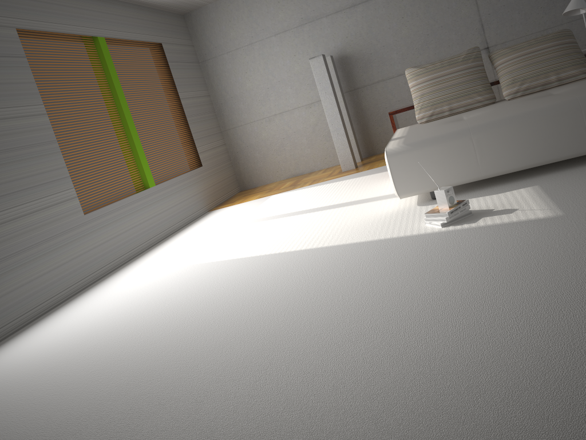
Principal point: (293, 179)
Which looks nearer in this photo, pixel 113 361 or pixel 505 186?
pixel 113 361

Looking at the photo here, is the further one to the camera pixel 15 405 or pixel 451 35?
pixel 451 35

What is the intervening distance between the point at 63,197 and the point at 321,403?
3.97 m

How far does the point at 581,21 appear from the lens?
7010mm

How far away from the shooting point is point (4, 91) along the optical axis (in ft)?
15.1

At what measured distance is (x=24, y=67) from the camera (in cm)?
490

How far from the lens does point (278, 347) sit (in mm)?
2359

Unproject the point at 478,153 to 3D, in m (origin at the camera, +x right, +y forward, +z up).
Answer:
(1.43, 3.92, 0.20)

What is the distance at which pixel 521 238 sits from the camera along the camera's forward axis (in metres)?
2.77

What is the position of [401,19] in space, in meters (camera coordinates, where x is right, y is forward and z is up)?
(1.63, 7.62, 2.40)

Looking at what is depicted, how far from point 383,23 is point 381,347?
6.49 meters

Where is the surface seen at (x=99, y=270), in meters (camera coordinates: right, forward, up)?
(-1.97, 5.16, -0.93)

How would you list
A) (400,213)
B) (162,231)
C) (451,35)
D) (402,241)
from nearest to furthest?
(402,241)
(400,213)
(162,231)
(451,35)

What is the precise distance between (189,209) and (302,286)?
431 cm

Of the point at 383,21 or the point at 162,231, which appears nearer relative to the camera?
the point at 162,231

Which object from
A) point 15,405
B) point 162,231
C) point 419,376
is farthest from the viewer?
point 162,231

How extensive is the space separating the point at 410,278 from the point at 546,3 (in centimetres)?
606

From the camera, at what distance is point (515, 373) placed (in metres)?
1.64

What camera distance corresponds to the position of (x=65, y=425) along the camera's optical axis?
7.37 ft

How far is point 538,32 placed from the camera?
282 inches

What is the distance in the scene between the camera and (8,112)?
459 cm

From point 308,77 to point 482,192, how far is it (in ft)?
15.6

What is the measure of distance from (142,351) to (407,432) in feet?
5.86
